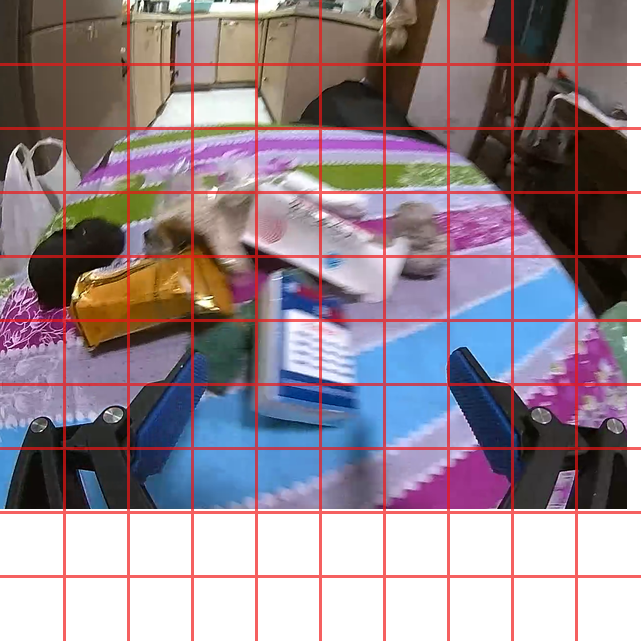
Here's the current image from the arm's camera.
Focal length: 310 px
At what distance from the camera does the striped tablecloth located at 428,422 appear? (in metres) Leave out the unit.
0.151
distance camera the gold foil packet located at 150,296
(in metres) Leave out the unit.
0.153
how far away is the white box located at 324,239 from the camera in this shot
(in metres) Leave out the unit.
0.215
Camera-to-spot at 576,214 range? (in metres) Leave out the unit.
1.095
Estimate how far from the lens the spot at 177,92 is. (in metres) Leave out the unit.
2.461
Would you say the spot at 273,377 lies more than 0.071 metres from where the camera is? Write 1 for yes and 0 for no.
1
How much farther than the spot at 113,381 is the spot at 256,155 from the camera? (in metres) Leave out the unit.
0.221
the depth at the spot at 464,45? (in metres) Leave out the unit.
1.141
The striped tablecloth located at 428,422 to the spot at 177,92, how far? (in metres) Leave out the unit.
3.187
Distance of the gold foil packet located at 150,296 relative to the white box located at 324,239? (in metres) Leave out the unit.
0.122
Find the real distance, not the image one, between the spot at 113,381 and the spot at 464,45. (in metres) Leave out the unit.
1.760
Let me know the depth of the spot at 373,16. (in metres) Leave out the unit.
1.390
